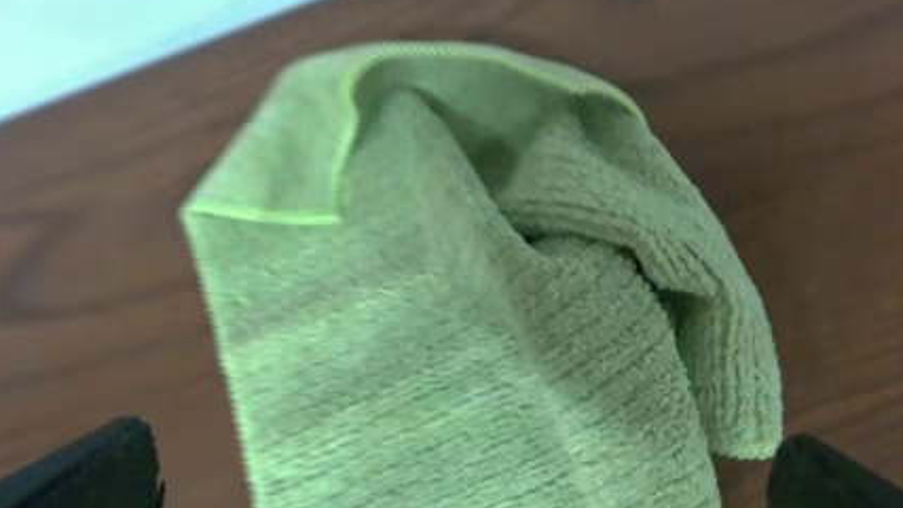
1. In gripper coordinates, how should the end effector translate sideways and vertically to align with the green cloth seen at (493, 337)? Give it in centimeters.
The gripper should go 1 centimeter to the right and 5 centimeters down.
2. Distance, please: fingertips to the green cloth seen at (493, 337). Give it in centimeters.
Distance is 12 centimeters.
